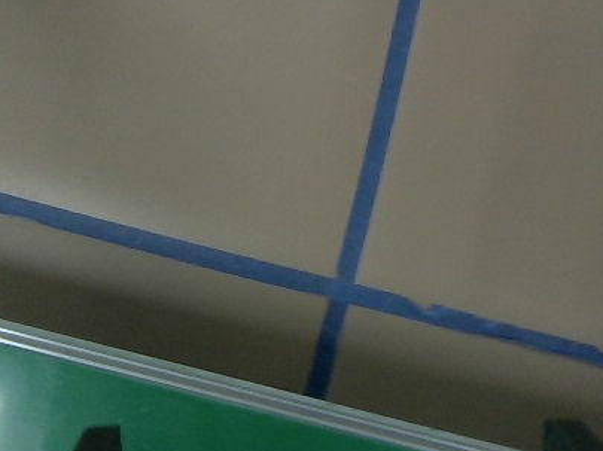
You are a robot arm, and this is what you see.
Farther one, the spot at (517, 362) or the spot at (374, 442)?
Answer: The spot at (517, 362)
Along the viewing direction, how far away is the spot at (15, 317)?
Answer: 331 millimetres
Could you estimate how far the spot at (302, 442) is from the camera?
Answer: 261 millimetres
How far is the spot at (195, 200) from me, looking through this camera?
Answer: 326 millimetres
At what distance from the camera does the spot at (570, 389) appear?
Answer: 326 millimetres
How far do you reckon the spot at (15, 317) is from the spot at (302, 442)?
Answer: 159 millimetres
